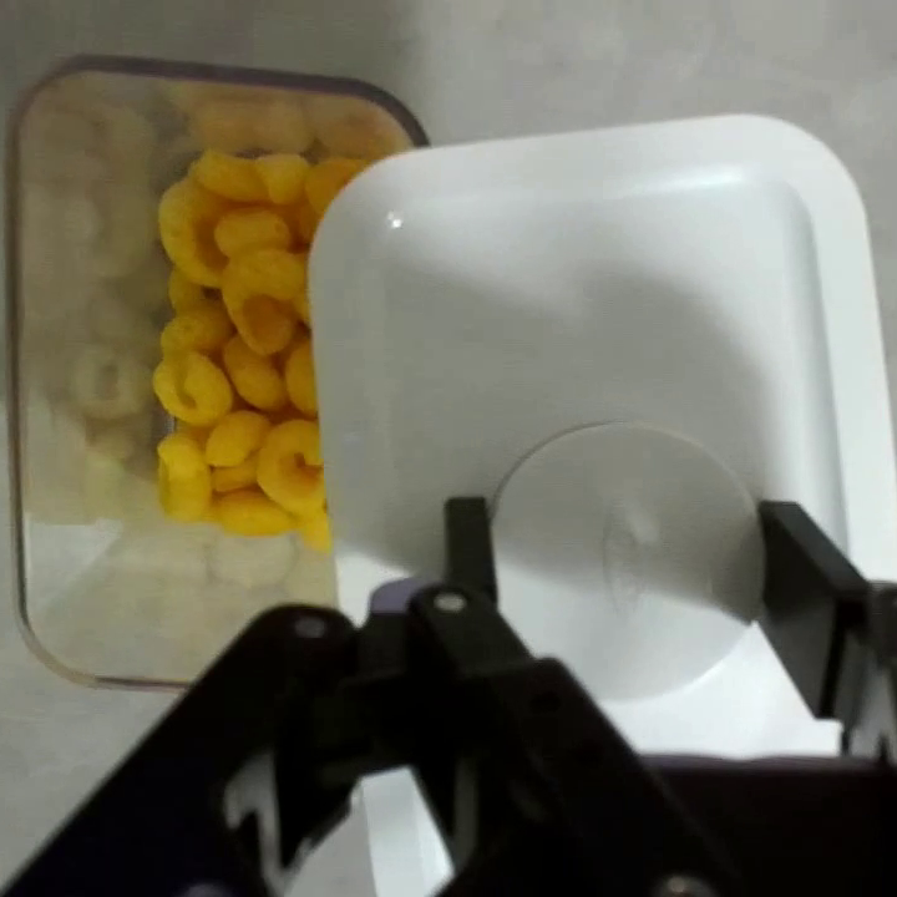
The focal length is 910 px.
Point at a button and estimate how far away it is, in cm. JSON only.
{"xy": [629, 568], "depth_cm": 16.5}
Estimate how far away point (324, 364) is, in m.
0.172
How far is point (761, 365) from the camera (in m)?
0.174
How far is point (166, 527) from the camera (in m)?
0.392
